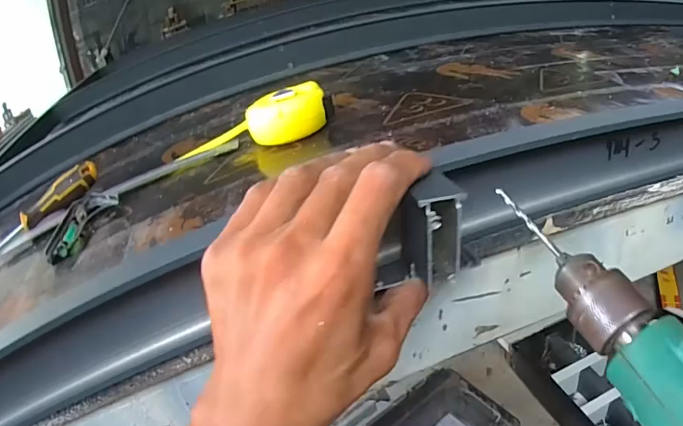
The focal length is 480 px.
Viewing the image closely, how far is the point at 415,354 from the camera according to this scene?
289 mm

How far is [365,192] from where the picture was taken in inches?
7.21

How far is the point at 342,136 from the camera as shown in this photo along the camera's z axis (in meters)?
0.43

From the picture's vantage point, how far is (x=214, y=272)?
7.59 inches

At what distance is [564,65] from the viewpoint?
1.731 ft

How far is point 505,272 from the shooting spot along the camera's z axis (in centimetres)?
28.0

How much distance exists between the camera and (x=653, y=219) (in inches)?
11.28

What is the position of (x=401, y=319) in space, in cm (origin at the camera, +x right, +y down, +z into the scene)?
(2.7, 4.8, 21.3)

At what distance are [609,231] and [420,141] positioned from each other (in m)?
0.17

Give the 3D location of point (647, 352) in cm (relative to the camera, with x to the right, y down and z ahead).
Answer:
(10.3, 4.7, 13.6)

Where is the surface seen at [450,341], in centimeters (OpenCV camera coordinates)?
(6.7, 8.0, 28.9)

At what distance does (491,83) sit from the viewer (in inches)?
19.27

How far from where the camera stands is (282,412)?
0.18 metres
